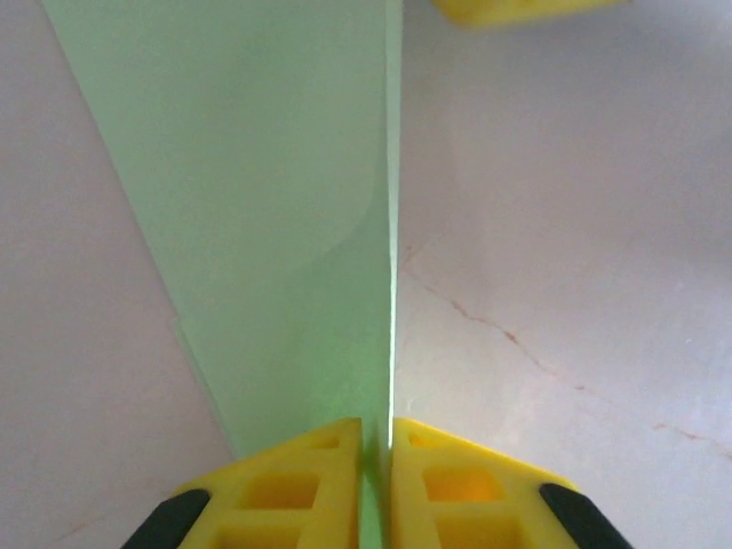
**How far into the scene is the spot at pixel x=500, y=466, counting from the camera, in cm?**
6.9 centimeters

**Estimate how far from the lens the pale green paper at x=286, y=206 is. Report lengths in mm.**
115 millimeters

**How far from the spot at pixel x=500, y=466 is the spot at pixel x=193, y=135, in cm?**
10.2 centimeters

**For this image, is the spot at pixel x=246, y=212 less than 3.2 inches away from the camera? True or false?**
False

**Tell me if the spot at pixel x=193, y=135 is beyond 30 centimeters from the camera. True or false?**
False

